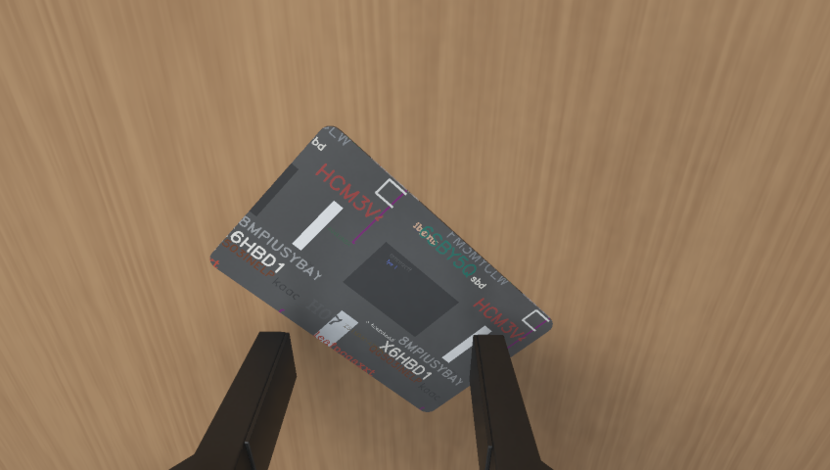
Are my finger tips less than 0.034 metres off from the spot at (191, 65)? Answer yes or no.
No.
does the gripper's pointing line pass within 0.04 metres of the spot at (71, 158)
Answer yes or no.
No.
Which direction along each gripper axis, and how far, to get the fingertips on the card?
The move that takes the tool tip to the card, in its own frame, is 0.003 metres left, 0.017 metres up and 0.014 metres forward.
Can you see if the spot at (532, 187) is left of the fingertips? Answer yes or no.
No.
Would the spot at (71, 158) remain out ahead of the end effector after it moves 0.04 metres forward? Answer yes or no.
No.
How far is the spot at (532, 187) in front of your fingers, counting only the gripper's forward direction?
For the fingertips to be even with the spot at (532, 187), the arm must advance 0.016 metres.
